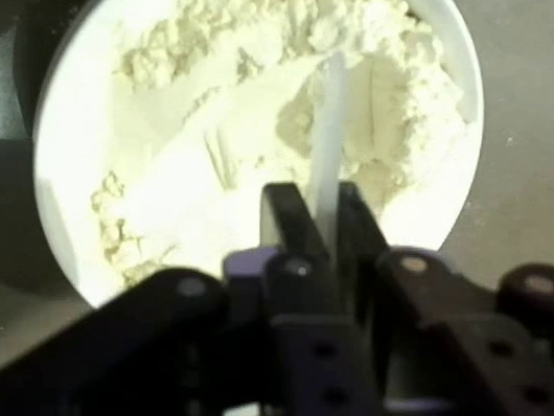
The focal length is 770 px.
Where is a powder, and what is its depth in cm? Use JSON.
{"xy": [282, 3], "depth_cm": 26.2}
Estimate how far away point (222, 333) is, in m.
0.120
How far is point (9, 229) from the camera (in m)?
0.326
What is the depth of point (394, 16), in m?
0.267
